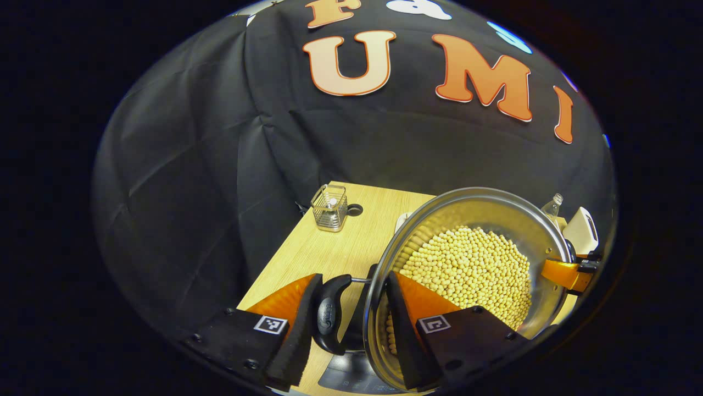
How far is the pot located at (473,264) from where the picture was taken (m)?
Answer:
0.163
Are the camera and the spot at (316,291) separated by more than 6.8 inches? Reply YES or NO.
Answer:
NO.
